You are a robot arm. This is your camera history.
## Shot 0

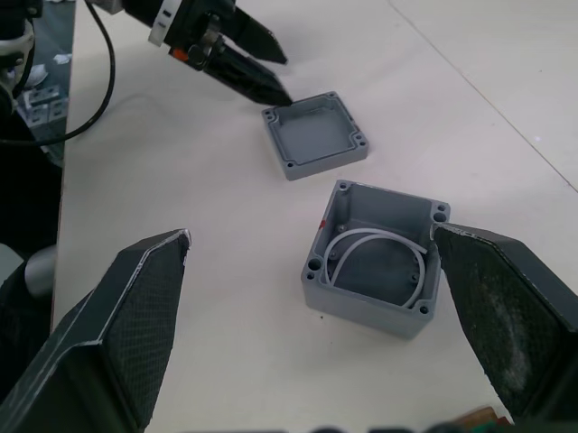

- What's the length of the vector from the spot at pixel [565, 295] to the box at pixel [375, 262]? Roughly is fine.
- ~18 centimetres
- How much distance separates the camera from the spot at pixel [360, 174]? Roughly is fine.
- ~29 centimetres
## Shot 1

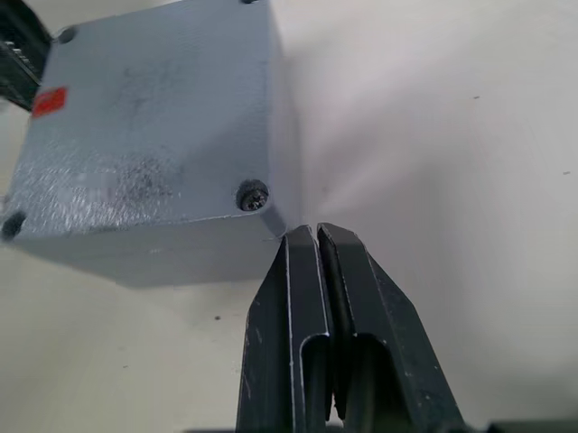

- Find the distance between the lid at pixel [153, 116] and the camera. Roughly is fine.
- ~10 centimetres
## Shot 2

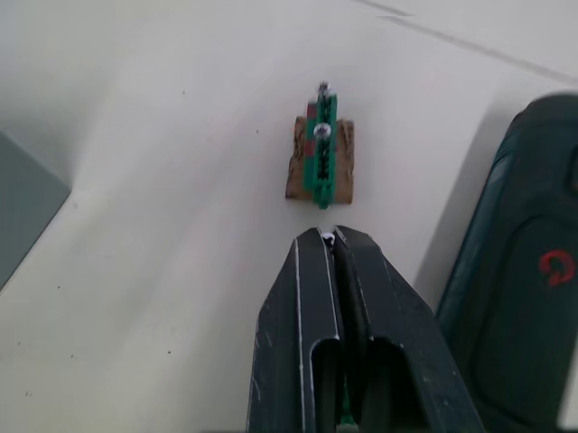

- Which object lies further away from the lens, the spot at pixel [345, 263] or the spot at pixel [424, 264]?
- The spot at pixel [424, 264]
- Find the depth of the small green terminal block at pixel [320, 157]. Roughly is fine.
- ~14 centimetres
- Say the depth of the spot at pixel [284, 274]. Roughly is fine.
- ~7 centimetres
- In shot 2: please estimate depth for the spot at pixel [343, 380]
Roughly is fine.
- ~6 centimetres
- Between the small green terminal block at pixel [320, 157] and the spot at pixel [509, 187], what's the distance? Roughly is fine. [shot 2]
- ~7 centimetres
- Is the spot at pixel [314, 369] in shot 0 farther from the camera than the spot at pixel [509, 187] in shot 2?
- Yes
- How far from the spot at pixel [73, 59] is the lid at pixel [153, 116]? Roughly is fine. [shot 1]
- ~4 centimetres
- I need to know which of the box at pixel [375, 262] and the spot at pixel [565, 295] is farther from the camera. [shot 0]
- The box at pixel [375, 262]
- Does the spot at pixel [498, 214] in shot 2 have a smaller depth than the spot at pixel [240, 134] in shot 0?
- Yes
